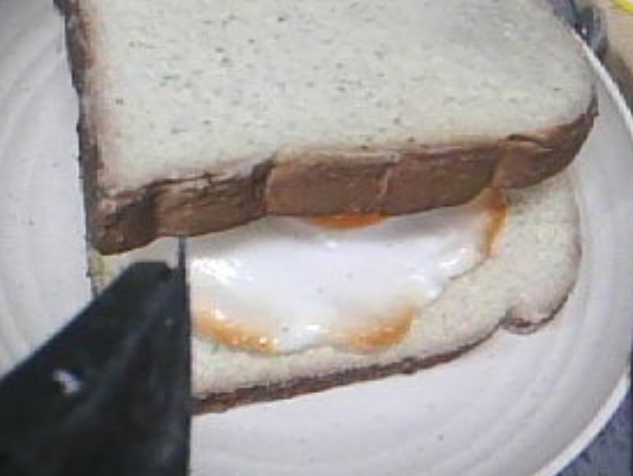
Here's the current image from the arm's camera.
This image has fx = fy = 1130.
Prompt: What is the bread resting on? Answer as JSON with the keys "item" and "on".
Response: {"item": "bread", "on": "plate"}

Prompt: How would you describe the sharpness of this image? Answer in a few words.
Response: Soft and grainy

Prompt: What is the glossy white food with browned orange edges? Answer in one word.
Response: Egg

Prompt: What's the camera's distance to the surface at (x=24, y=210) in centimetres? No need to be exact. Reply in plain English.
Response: The depth of the surface at (x=24, y=210) is 31 cm.

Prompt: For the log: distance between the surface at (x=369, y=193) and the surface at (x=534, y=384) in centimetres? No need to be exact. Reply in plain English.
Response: From the surface at (x=369, y=193) to the surface at (x=534, y=384) it is 7 cm.

